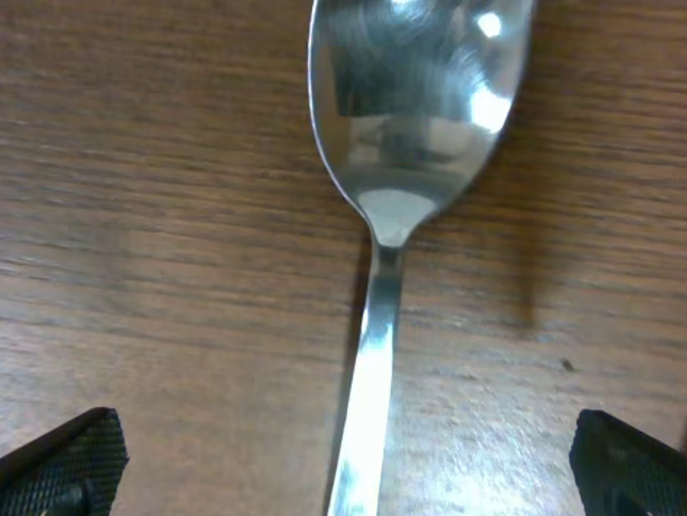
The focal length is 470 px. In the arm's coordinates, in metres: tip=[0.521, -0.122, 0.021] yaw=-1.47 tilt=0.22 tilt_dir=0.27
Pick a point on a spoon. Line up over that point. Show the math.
Spoon: pixel (378, 111)
Spot straight below the gripper: (346, 376)
Gap right in the picture ≈ 0.006 m
Gap up in the picture ≈ 0.063 m
Picture right, in the arm's axes = (cos(yaw), sin(yaw)) = (cos(-1.47), sin(-1.47)) = (0.101, -0.995)
Picture up, in the arm's axes = (-sin(yaw), cos(yaw)) = (0.995, 0.101)
Move = gap right * picture right + gap up * picture up = 0.006 * (0.101, -0.995) + 0.063 * (0.995, 0.101) = (0.063, 0.000) m
Goal = tip + move = (0.521, -0.122) + (0.063, 0.000) = (0.584, -0.122) m
Distance to move = sqrt(0.063^2 + 0.000^2) = 0.063 m
Lined up already (within 0.02 m)? 0.063 >= 0.02, so no
